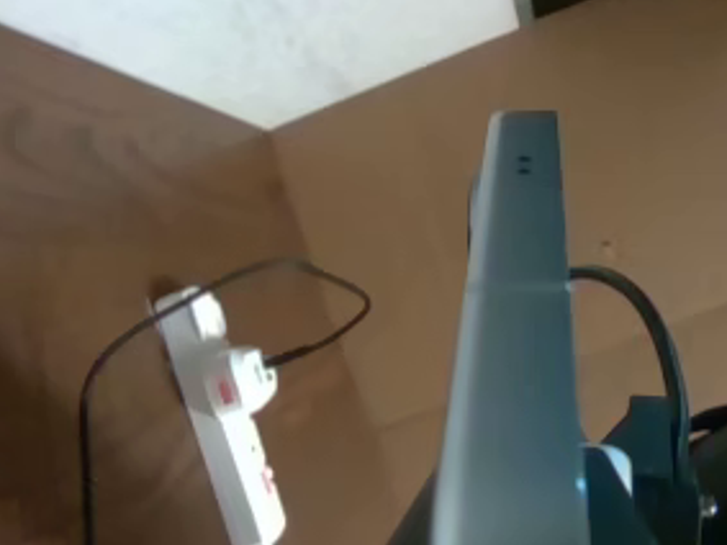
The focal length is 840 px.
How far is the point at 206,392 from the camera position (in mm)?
669

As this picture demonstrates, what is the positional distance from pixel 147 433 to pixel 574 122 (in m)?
0.629

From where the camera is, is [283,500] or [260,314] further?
[260,314]

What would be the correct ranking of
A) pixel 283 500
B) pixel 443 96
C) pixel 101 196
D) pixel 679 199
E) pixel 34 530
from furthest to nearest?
pixel 443 96 > pixel 679 199 > pixel 283 500 > pixel 101 196 > pixel 34 530

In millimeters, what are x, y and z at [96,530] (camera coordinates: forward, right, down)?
(540, -152, 150)

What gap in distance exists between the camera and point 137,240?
2.323ft

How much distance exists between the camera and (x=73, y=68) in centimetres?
70.6

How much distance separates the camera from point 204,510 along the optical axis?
2.177 feet

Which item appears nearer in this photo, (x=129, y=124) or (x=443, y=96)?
(x=129, y=124)

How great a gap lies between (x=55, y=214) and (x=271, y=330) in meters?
0.324

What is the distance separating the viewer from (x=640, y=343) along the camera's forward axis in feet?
3.255

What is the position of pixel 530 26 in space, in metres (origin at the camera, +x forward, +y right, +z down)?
(1.014, 0.210, -0.309)

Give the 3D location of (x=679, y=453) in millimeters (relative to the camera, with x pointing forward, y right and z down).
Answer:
(282, 110, 63)

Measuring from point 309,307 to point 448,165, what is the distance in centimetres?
24.5

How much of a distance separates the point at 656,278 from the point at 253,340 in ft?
1.584

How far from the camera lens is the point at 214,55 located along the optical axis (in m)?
0.812

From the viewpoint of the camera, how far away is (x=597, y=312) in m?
1.008

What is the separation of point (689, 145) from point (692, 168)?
0.029 meters

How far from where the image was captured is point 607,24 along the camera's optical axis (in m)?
0.984

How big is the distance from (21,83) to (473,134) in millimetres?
563

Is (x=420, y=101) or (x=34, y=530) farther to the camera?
(x=420, y=101)

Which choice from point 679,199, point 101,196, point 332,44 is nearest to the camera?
point 101,196

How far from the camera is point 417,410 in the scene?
3.565 feet
